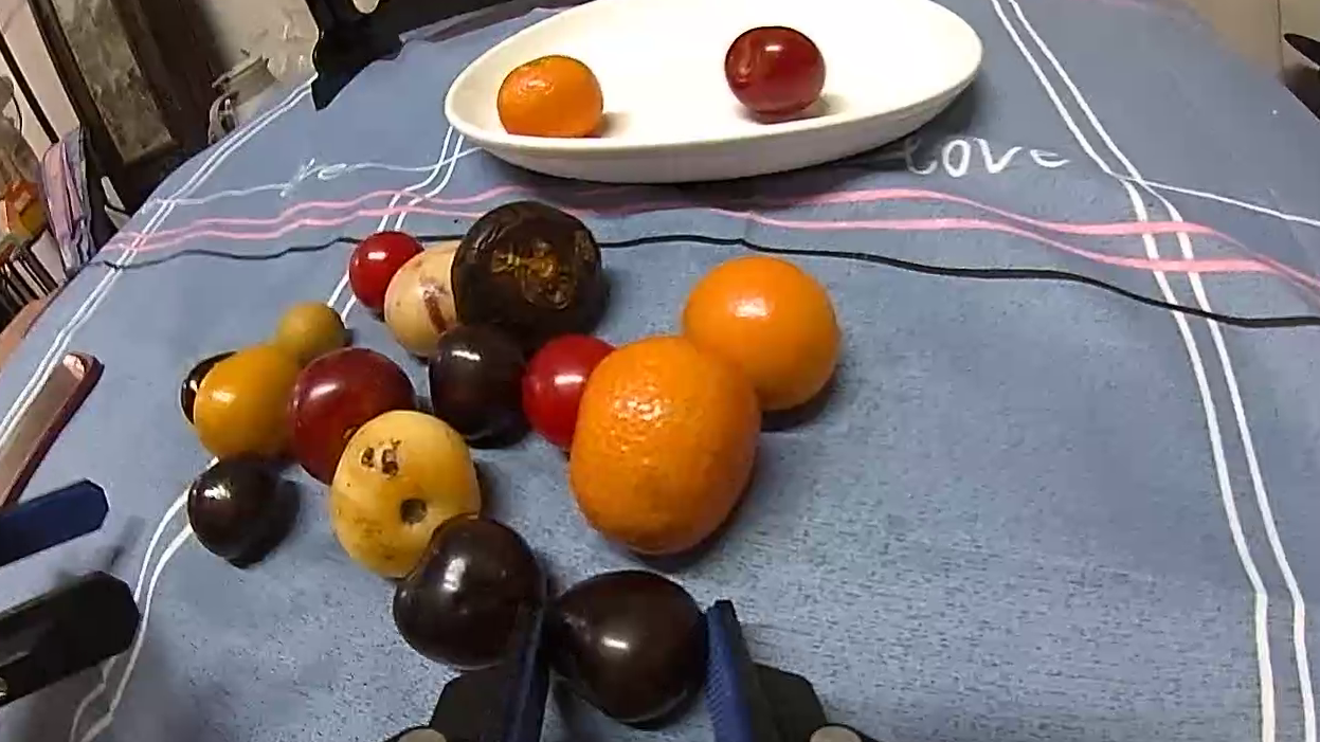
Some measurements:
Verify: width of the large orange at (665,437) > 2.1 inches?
No
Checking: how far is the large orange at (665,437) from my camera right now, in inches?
4.6
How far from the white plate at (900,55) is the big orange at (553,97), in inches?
6.8
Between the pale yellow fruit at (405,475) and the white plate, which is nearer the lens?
pale yellow fruit
